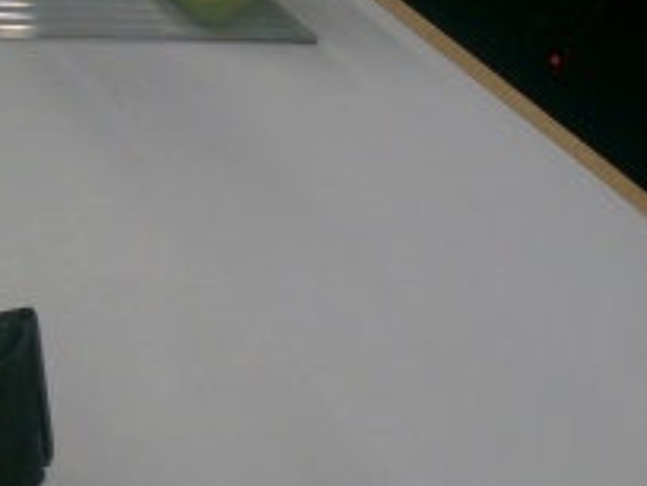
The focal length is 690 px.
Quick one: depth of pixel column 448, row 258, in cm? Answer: Roughly 30.0 centimeters from the viewpoint.
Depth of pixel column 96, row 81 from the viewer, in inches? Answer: Pixel column 96, row 81 sits about 11.6 inches away.
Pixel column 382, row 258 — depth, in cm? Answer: 28.1 centimeters.
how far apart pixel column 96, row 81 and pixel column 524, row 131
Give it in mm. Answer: approx 273 millimeters
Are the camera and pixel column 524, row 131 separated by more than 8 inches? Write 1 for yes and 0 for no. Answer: 1
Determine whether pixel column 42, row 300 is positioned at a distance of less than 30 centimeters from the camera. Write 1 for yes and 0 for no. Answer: 1
